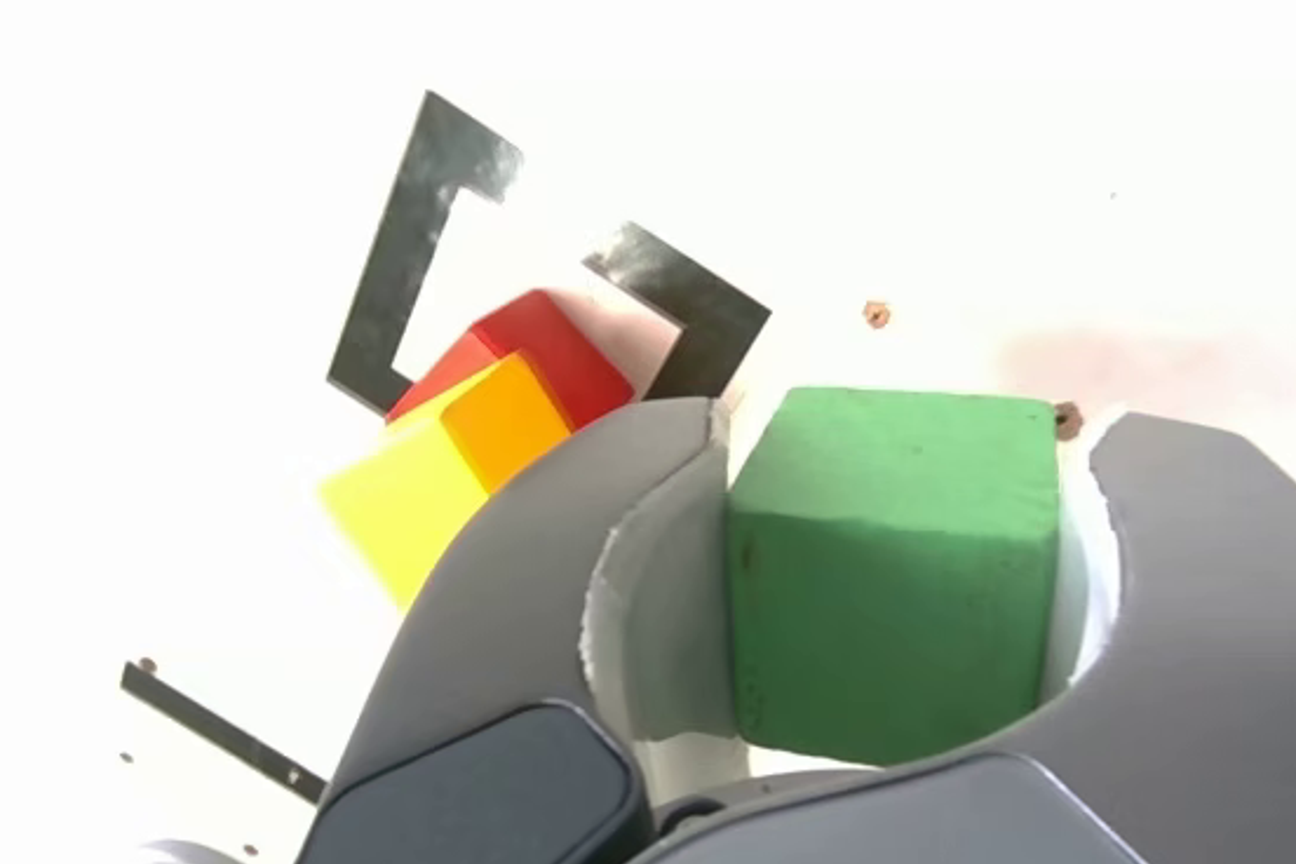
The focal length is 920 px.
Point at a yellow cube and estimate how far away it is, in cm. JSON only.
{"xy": [449, 451], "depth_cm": 18.4}
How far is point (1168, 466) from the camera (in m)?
0.09
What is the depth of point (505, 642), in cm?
7.8
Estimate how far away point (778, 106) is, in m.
0.22
